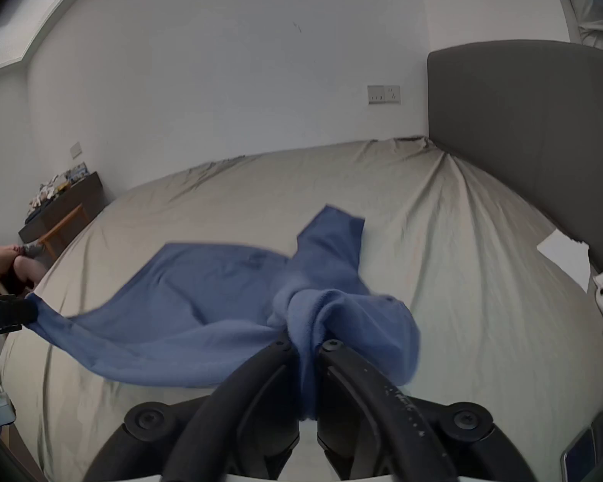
(1) Please report the distance between the lens and the point at (321, 184). Spell it out.
Solution: twenty-six inches
(2) Is the point at (143, 146) further away from the camera than the point at (309, 258)? (Y/N)
Solution: Y
(3) Is the point at (287, 154) nearer to the camera than the point at (236, 196), or the other way round?
Solution: the point at (236, 196)
(4) So which is further, the point at (233, 64) or the point at (440, 202)?
Solution: the point at (233, 64)
(5) Please give distance of the point at (143, 146) from the point at (321, 184). Spell it out.
Solution: forty-eight inches
